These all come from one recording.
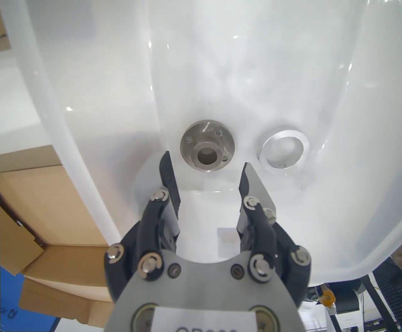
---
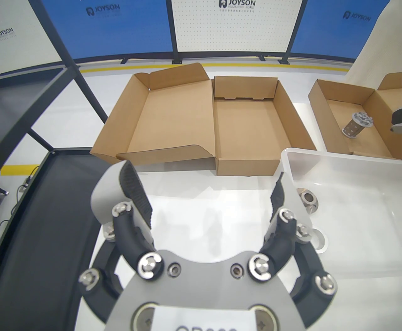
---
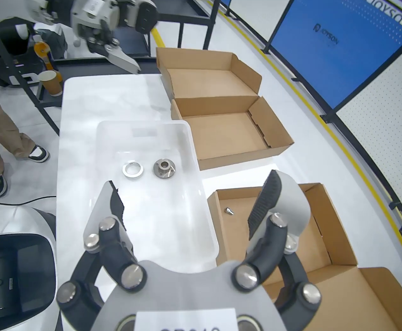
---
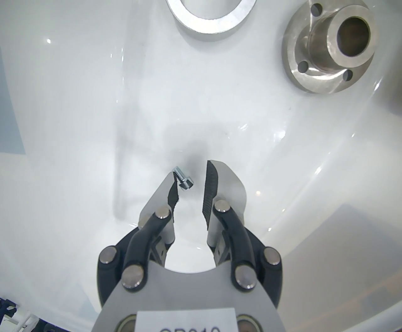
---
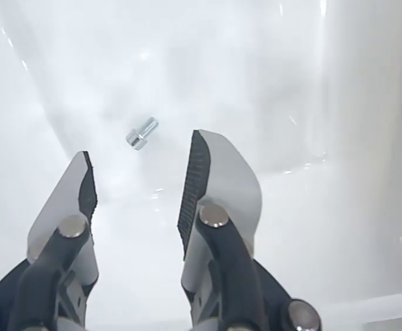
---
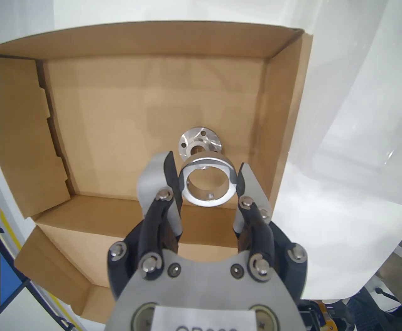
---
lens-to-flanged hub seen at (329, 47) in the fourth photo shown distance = 8cm
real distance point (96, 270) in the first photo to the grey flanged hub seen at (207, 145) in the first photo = 28cm
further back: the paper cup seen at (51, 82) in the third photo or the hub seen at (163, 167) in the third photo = the paper cup
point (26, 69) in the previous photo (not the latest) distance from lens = 16cm
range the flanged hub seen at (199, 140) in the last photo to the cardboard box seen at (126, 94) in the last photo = 11cm
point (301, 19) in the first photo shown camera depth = 11cm
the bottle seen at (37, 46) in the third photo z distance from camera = 53cm
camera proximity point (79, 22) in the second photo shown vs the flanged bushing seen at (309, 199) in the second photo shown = the flanged bushing seen at (309, 199) in the second photo shown
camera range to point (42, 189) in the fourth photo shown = 17cm
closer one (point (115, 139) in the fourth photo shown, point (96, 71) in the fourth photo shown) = point (96, 71) in the fourth photo shown
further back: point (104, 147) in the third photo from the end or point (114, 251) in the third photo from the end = point (104, 147) in the third photo from the end
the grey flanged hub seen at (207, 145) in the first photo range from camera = 15cm
